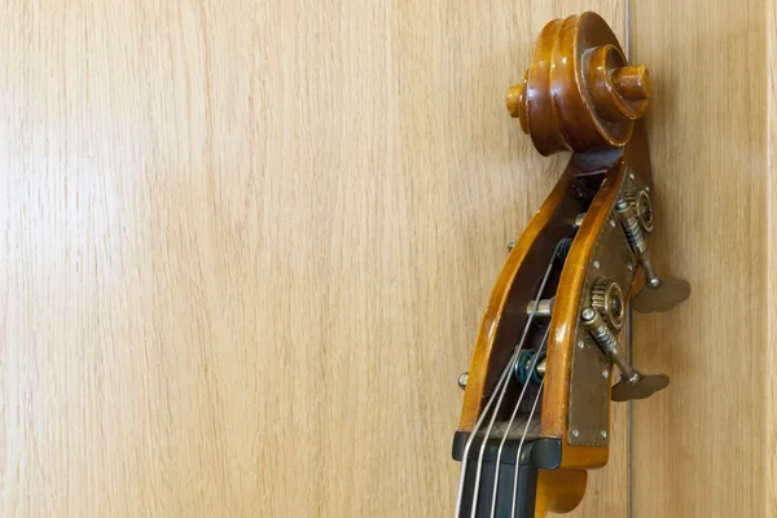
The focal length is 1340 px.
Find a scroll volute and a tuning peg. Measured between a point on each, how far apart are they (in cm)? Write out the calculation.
Scroll volute: at (579, 88), depth ≈ 82.5 cm
Tuning peg: at (641, 250), depth ≈ 83.6 cm
Difference across the image ≈ 10.7 cm
Depth difference = 83.6 - 82.5 = 1.1 cm
Straight-line distance = √(difference across the image² + depth difference²) = √(10.7² + 1.1²) = 10.8 cm
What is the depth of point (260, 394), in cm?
89.4
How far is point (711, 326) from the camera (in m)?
0.819
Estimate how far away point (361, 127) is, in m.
0.918
